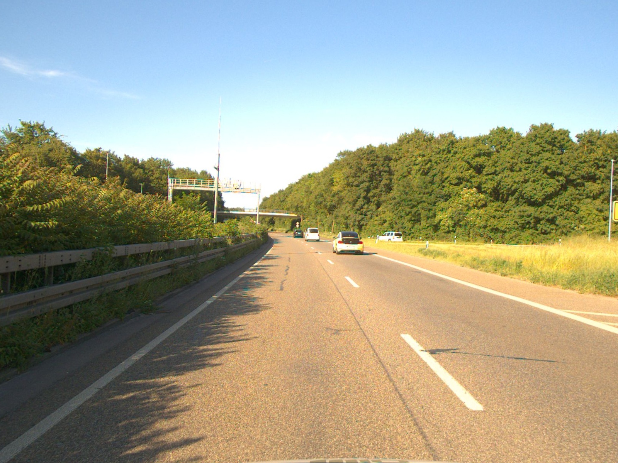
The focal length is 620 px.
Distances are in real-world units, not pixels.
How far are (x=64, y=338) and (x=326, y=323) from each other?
4142 mm

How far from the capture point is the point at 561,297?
15.1 metres

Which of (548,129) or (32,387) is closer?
(32,387)

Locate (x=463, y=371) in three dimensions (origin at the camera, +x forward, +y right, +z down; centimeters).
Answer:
(696, 173, 150)

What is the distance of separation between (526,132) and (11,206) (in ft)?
252

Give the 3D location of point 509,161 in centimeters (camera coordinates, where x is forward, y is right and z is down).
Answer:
(7736, 2514, -838)

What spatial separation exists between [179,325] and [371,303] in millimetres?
4820

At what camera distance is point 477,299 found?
562 inches

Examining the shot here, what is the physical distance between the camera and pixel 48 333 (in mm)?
7773

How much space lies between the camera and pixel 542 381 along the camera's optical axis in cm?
655

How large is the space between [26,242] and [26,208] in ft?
1.38

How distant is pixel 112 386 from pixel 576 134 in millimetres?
76606

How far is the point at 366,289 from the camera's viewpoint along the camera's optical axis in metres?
16.7

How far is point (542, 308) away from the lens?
12.8 m

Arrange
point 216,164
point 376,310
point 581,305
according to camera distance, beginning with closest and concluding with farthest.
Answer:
1. point 376,310
2. point 581,305
3. point 216,164

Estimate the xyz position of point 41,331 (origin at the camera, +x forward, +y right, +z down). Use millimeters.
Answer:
(7270, -3078, 1098)

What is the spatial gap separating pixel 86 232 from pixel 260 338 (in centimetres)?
333

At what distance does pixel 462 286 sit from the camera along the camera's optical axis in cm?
1821

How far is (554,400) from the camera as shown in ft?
19.1

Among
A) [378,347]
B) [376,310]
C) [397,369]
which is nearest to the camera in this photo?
[397,369]

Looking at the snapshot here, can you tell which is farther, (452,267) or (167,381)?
(452,267)

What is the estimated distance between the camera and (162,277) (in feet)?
49.6

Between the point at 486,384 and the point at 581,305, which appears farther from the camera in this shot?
the point at 581,305
